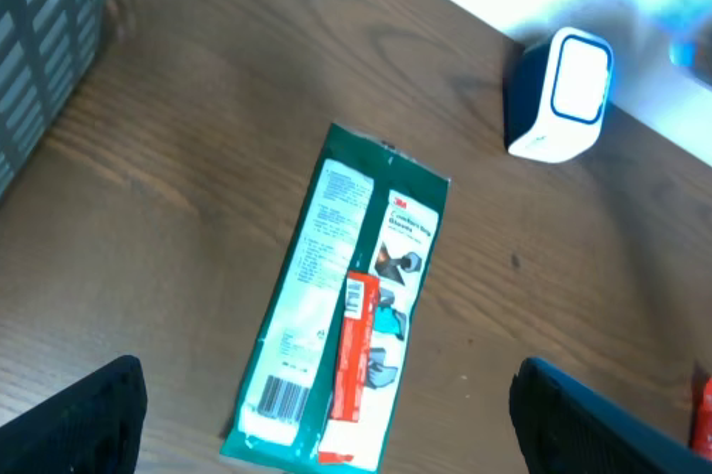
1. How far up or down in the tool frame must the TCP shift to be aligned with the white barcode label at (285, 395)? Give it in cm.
21.5 down
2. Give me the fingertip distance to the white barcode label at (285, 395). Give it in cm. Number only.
29.4
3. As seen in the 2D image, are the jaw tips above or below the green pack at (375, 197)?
below
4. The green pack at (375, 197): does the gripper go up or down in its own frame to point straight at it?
down
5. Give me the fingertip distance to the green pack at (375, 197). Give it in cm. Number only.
34.7
